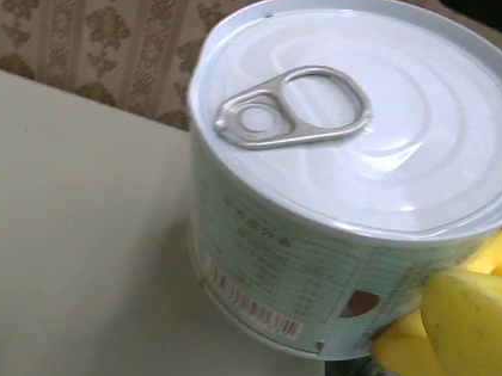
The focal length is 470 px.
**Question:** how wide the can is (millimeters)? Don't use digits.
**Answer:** Ninety-three millimetres.

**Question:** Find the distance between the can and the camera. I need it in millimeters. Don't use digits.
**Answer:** Ninety-five millimetres.

